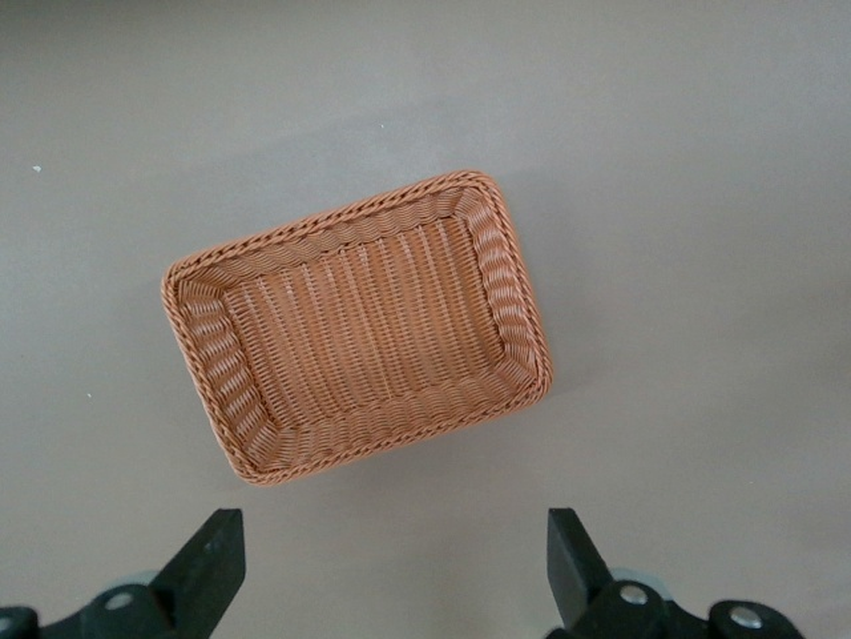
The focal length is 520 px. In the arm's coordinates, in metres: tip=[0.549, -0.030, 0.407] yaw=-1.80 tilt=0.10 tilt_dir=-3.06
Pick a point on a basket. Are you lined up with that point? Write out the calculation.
Basket: pixel (347, 333)
Going straight down, the gripper lands at: (409, 316)
Offset right in the image ≈ -0.067 m
Offset up in the image ≈ -0.016 m
Image right, in the arm's axes = (cos(yaw), sin(yaw)) = (cos(-1.80), sin(-1.80)) = (-0.227, -0.974)
Image up, in the arm's axes = (-sin(yaw), cos(yaw)) = (0.974, -0.227)
Move = offset right · image right + offset up · image up = -0.067 · (-0.227, -0.974) + (-0.016) · (0.974, -0.227) = (0.000, 0.069) m
Goal = tip + move = (0.549, -0.030) + (0.000, 0.069) = (0.549, 0.039) m
Length of the move = √(0.000² + 0.069²) = 0.069 m
Lined up (within 0.02 m)? 0.069 ≥ 0.02, so no
